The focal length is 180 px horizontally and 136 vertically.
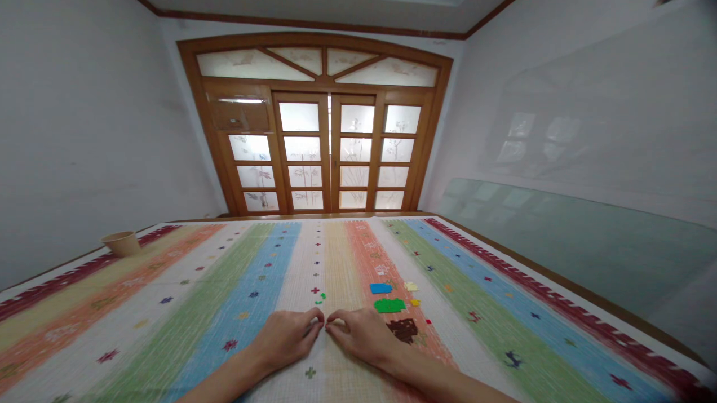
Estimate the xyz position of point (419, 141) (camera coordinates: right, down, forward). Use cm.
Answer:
(73.9, -97.9, 223.0)

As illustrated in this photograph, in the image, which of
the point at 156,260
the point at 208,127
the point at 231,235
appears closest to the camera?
the point at 156,260

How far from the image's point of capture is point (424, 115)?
6.780 feet

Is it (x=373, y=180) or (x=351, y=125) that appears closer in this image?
(x=351, y=125)

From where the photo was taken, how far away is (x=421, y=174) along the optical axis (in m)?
2.507

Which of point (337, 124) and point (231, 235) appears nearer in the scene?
point (231, 235)

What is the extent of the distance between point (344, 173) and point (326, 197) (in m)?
0.529

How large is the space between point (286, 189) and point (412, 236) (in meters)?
2.007

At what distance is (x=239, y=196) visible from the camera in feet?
7.413

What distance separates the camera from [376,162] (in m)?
2.276

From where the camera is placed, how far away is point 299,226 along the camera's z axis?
81.3 cm

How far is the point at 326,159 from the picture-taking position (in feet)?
7.194

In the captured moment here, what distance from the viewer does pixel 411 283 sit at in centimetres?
48.8

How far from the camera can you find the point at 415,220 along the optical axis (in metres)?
0.967

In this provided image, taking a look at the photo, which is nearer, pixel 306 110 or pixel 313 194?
pixel 306 110

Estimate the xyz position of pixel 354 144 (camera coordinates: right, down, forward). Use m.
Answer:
(-0.058, -0.905, 2.120)

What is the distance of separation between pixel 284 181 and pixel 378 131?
1416mm

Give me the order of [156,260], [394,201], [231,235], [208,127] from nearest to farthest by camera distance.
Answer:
1. [156,260]
2. [231,235]
3. [208,127]
4. [394,201]

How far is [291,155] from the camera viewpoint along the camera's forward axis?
2089mm

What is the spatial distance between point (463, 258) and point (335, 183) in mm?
1958

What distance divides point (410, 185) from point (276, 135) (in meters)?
1.906

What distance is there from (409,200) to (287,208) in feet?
5.892

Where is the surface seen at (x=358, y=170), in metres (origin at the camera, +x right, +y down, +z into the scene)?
(-0.008, -0.553, 2.341)
